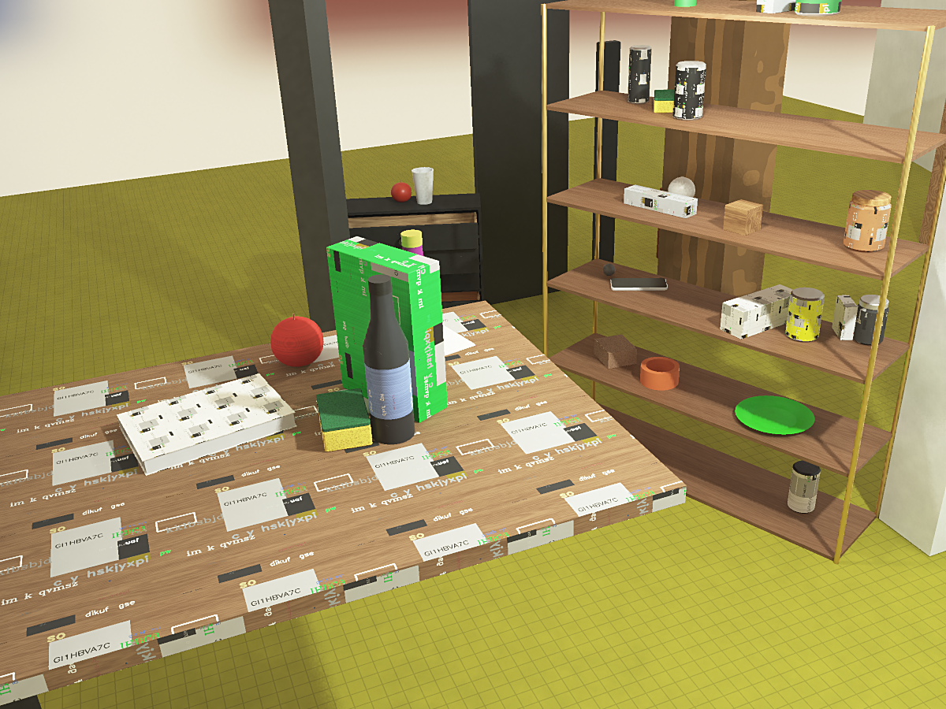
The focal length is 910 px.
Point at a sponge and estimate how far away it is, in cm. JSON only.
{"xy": [344, 420], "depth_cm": 123.0}
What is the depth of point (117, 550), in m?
1.060
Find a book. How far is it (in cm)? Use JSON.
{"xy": [204, 422], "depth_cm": 126.8}
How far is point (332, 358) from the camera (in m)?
1.482
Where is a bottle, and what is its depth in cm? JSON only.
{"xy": [387, 368], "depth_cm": 118.9}
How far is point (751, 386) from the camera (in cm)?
242.0
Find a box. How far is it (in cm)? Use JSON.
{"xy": [409, 313], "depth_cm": 121.5}
